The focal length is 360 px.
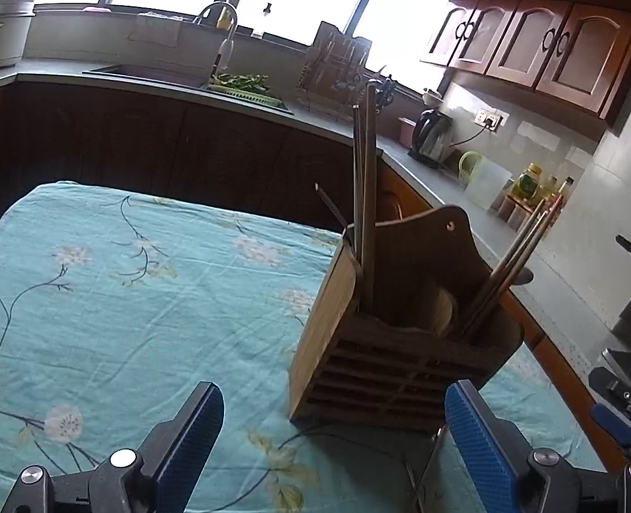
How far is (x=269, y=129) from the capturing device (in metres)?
1.217

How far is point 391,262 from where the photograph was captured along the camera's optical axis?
0.272 metres

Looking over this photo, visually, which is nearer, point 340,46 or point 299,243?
point 299,243

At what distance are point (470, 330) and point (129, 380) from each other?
0.881 ft

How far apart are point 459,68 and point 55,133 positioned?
1.798 m

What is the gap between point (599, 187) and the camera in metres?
0.846

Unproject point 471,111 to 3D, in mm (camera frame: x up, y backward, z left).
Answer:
(806, -1772, -831)

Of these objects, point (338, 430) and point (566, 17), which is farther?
point (566, 17)

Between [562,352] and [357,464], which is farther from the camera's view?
[562,352]

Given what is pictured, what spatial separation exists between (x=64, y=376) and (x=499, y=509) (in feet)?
0.952

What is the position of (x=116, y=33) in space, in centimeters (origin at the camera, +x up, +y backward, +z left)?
(109.1, -133.9, 95.2)

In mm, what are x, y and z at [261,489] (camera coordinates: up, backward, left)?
(-168, -228, 42)

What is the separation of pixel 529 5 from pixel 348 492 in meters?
1.848

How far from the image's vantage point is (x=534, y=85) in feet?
3.726

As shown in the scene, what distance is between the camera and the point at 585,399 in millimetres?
461

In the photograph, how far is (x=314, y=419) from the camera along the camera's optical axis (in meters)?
0.288

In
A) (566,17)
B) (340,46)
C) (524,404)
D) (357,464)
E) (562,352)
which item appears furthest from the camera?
(340,46)

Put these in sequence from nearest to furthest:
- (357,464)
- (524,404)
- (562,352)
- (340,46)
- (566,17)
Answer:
(357,464)
(524,404)
(562,352)
(566,17)
(340,46)

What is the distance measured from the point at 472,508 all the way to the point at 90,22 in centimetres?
210.9

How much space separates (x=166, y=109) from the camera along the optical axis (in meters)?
1.097

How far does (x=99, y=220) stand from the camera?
0.401 meters

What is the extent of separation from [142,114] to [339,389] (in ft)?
3.856

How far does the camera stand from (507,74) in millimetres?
1280
